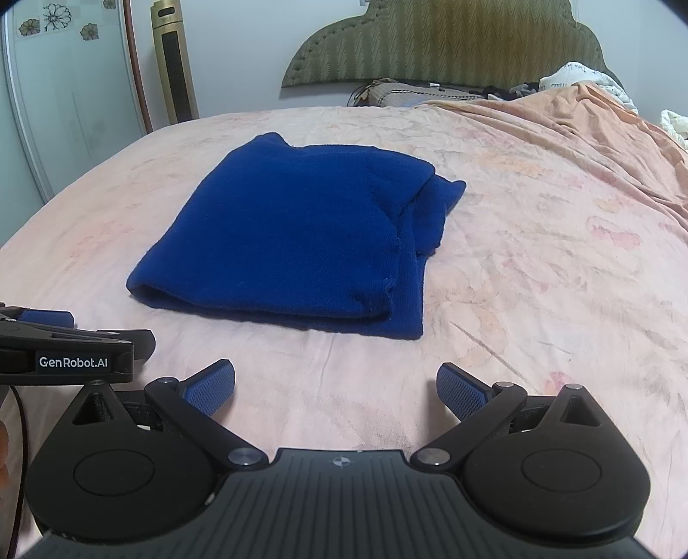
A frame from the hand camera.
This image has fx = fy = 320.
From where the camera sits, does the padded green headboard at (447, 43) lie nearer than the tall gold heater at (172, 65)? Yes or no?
no
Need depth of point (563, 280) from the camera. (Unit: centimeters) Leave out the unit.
20.7
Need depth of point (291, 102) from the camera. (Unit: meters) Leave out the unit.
1.306
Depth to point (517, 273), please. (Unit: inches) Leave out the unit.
8.5
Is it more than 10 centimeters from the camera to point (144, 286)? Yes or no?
yes
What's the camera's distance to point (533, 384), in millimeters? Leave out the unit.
148
